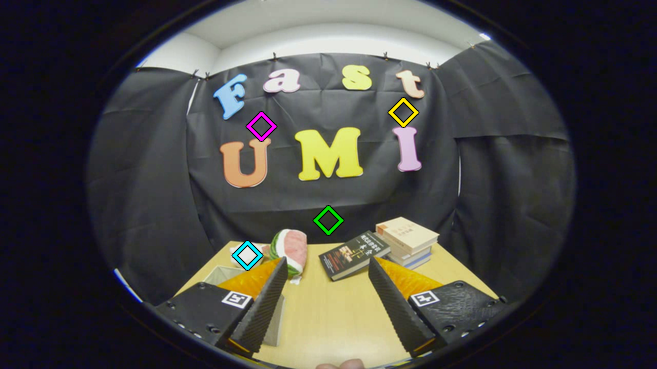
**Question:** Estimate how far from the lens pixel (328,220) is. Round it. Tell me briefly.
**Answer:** 90 cm.

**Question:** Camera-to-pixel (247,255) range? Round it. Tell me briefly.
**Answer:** Roughly 55 cm from the viewpoint.

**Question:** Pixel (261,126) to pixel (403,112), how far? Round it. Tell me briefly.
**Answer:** approx 87 cm

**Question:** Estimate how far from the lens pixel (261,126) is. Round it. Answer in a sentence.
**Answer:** Its depth is about 84 cm.

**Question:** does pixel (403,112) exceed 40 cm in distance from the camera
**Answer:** yes

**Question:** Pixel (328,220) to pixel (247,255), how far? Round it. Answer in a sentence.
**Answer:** My estimate is 49 cm.

